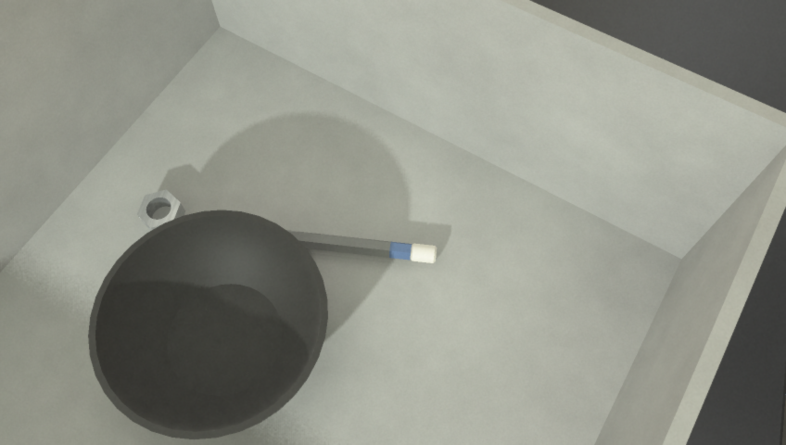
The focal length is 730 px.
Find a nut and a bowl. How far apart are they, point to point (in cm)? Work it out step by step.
Nut: at (157, 203), depth ≈ 37.4 cm
Bowl: at (208, 324), depth ≈ 34.7 cm
Gap across the image ≈ 6.7 cm
Depth gap = 37.4 - 34.7 = 2.7 cm
Straight-line distance = √(gap across the image² + depth gap²) = √(6.7² + 2.7²) = 7.2 cm
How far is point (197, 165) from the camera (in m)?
0.39
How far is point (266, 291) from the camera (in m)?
0.35
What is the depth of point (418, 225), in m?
0.37
